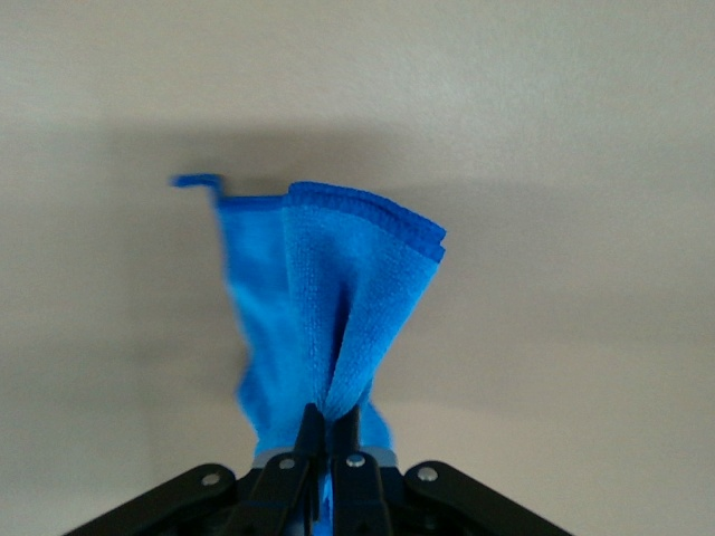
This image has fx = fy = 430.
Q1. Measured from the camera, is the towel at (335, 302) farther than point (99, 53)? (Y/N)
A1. N

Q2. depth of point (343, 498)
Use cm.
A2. 9.6 cm

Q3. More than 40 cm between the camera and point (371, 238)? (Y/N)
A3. N

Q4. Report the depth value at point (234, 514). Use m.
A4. 0.089 m

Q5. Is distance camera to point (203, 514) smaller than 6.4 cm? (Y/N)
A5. N

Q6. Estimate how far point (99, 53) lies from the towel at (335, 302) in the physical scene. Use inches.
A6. 7.9 in

